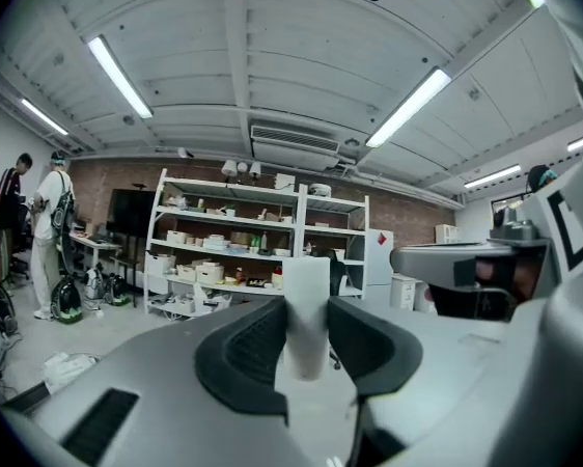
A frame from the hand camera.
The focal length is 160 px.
the spot at (193, 190) depth (from camera): 7.3 ft
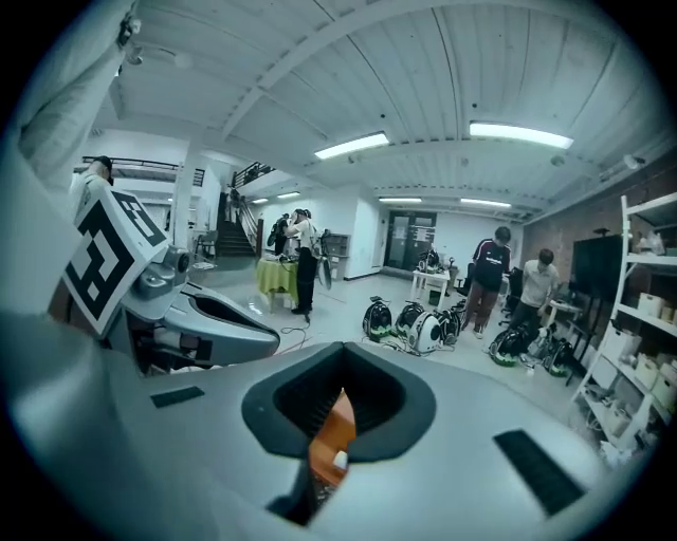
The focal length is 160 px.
the spot at (348, 260) depth (from camera): 15.2 ft
